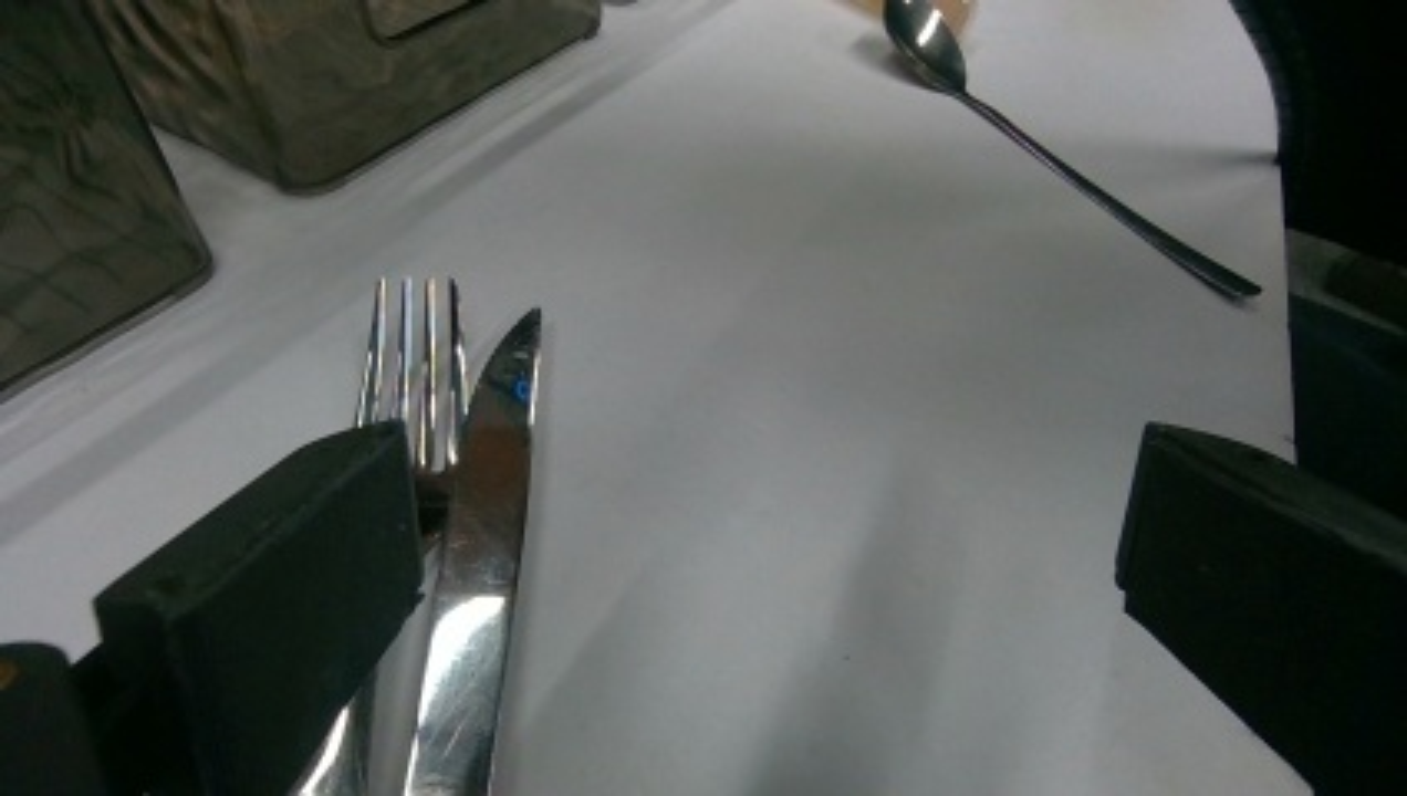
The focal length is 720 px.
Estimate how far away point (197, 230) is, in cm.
17.2
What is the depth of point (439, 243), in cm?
19.6
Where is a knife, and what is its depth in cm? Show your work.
Position in the image: (489, 482)
Edges: (442, 547), (518, 558)
Size in pixels = √((518 - 442)² + (558 - 547)²) = 77 px
True size ≈ 1.4 cm
Depth = focal length · true size / size in pixels = 720 · 1.4 / 77 = 13.1 cm
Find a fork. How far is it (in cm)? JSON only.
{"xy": [413, 356], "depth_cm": 16.9}
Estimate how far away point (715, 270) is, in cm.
20.2
